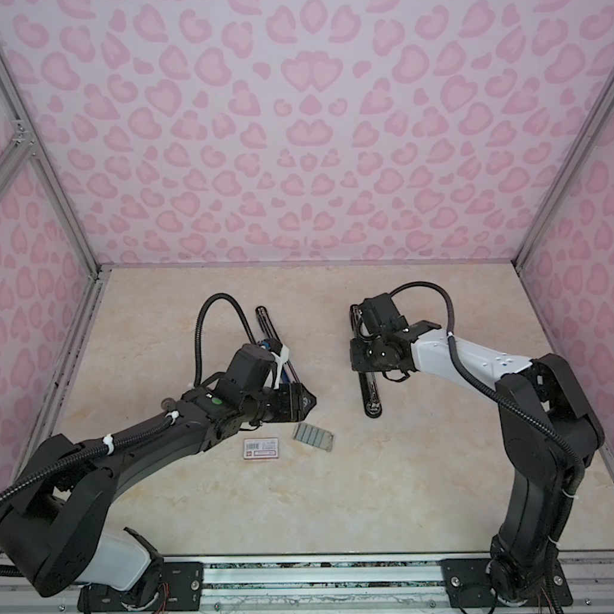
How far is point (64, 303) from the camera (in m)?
1.134
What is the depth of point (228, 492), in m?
0.849
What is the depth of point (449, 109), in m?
0.948
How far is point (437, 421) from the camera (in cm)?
94.2
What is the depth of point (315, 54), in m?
0.860
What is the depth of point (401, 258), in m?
1.259
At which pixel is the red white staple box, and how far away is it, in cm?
(254, 448), 88.8 cm
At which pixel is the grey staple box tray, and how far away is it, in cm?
(313, 435), 91.8 cm
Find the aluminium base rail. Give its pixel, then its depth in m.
(217, 596), 0.744 m
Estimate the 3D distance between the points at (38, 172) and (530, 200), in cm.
116.9
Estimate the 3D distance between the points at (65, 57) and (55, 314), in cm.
56.7
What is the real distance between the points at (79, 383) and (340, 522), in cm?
63.1
